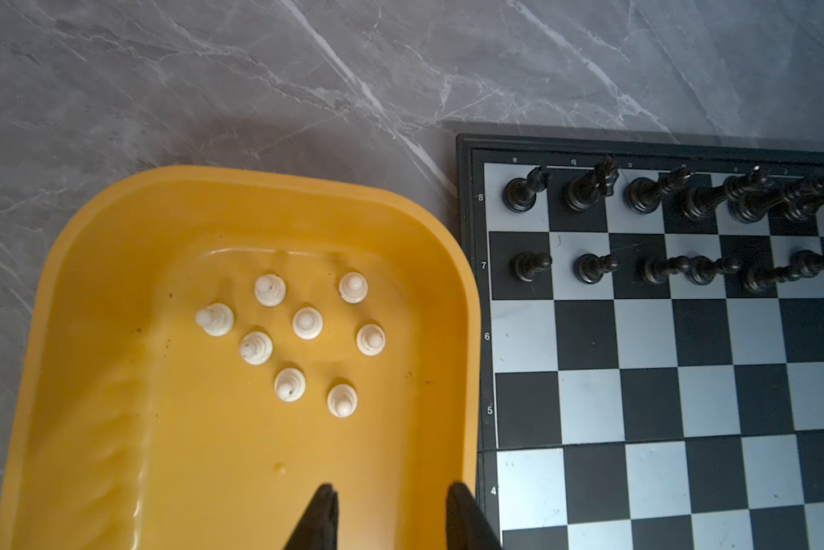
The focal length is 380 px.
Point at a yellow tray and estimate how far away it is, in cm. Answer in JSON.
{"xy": [99, 308], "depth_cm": 15.9}
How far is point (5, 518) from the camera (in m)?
0.126
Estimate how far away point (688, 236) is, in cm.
22.2
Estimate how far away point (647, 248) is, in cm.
21.7
